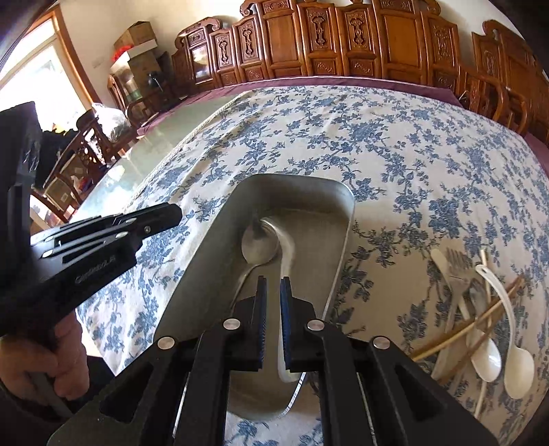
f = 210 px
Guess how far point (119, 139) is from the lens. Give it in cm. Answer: 127.1 centimetres
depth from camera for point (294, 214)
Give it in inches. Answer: 9.5 inches
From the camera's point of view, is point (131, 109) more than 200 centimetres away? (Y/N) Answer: N
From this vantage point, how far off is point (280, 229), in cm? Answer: 23.5 centimetres
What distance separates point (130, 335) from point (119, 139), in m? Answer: 1.759 metres
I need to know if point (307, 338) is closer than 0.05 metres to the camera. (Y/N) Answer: N
